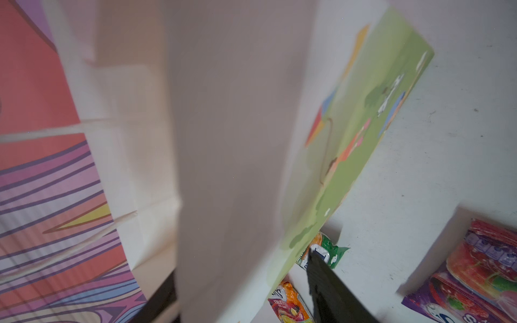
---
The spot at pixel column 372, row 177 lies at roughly twenty-five centimetres from the camera.
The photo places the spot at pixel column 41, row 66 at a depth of eighteen centimetres.
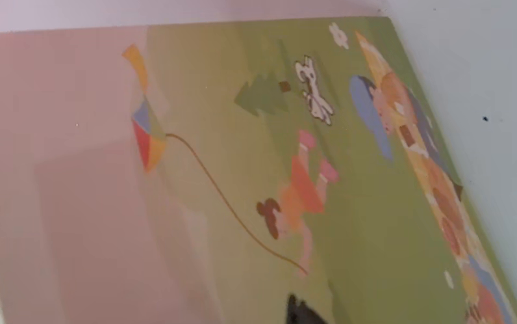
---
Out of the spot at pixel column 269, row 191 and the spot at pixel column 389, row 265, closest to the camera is the spot at pixel column 269, row 191.
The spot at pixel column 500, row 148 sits thirty centimetres from the camera.
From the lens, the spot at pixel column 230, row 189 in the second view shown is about fifteen centimetres away.
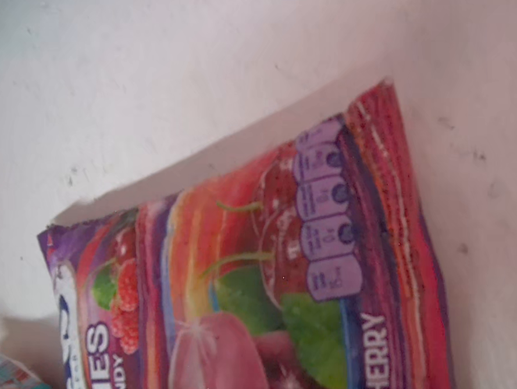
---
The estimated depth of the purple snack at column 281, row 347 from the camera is eight centimetres.
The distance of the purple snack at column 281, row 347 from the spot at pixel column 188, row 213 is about four centimetres.
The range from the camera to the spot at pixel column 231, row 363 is nine centimetres.
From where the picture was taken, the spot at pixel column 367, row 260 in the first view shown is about twenty-nine centimetres away.
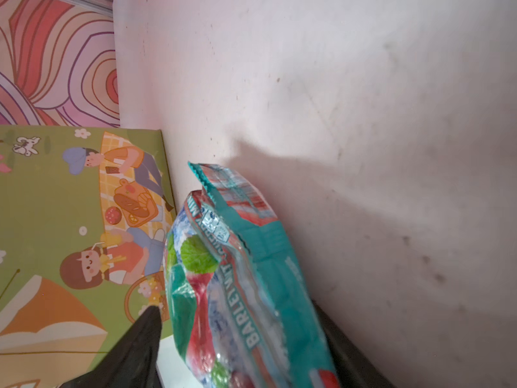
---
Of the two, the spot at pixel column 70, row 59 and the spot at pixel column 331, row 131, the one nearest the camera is the spot at pixel column 331, row 131.
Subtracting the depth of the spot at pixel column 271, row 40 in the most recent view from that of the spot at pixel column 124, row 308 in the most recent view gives six centimetres.
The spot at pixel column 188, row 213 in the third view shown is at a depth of eleven centimetres.
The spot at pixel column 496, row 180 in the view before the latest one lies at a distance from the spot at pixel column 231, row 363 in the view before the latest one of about eight centimetres.
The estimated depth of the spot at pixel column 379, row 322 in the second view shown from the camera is nineteen centimetres.
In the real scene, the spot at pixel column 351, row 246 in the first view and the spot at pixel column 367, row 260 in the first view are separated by three centimetres, point to point.
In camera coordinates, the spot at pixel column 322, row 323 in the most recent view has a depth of eight centimetres.
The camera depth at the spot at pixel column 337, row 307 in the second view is seventeen centimetres.
